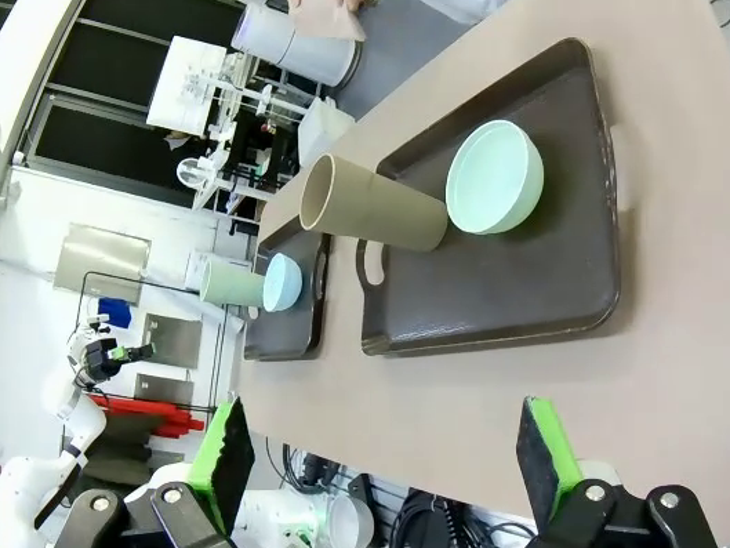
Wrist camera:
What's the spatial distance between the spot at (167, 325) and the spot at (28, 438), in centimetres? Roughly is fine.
roughly 156 cm

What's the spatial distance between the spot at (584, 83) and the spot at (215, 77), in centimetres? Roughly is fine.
roughly 284 cm

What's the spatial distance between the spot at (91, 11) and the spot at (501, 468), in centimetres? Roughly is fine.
roughly 494 cm

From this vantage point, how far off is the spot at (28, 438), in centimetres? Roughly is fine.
roughly 328 cm

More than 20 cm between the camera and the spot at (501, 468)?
yes

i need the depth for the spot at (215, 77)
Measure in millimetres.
roughly 2852 mm

